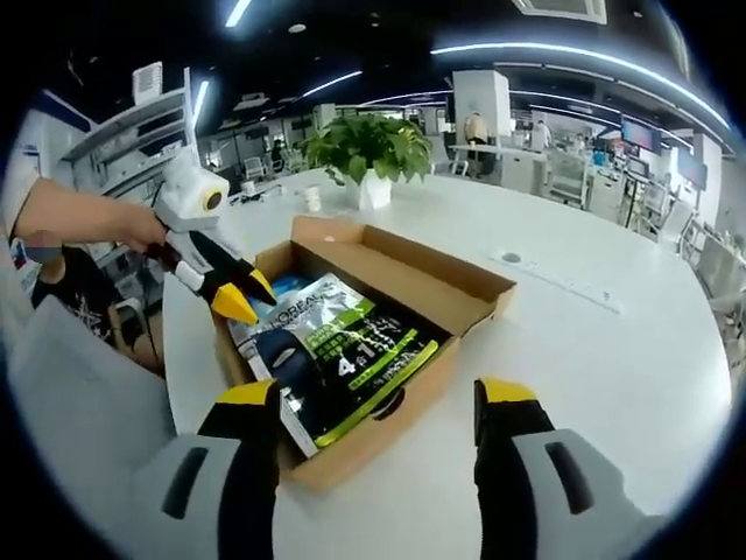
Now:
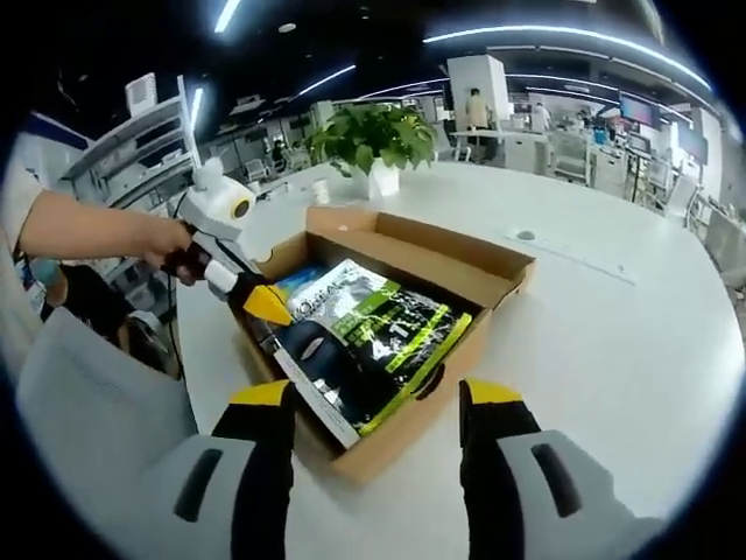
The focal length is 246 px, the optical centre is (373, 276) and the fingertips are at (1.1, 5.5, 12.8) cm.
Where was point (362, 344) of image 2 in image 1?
[330, 359]
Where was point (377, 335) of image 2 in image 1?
[344, 352]
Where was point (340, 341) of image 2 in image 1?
[310, 354]
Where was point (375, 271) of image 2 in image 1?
[354, 288]
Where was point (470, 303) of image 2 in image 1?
[439, 330]
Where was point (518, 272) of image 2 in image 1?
[496, 297]
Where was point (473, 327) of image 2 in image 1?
[439, 354]
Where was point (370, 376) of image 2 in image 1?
[333, 391]
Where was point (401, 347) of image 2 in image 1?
[366, 366]
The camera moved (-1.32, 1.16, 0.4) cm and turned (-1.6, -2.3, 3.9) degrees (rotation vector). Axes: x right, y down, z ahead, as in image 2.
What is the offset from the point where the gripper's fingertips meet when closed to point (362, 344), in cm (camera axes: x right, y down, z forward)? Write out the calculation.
Same point in image 1: (330, 359)
Lens distortion: too large to triangulate
Estimated depth ≈ 19.0 cm
Right of the camera ≈ -0.9 cm
Down from the camera ≈ 5.4 cm
From the fingertips = (right, down, depth) - fingertips = (-0.9, 5.4, 19.0) - (1.1, 5.5, 12.8) = (-2.0, -0.1, 6.2) cm
Would the fingertips close on that exact spot? no
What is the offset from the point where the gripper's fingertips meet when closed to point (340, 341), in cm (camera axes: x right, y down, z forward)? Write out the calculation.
Same point in image 1: (310, 354)
Lens distortion: too large to triangulate
Estimated depth ≈ 19.8 cm
Right of the camera ≈ -2.7 cm
Down from the camera ≈ 5.4 cm
From the fingertips = (right, down, depth) - fingertips = (-2.7, 5.4, 19.8) - (1.1, 5.5, 12.8) = (-3.8, -0.1, 7.0) cm
Would the fingertips close on that exact spot? no
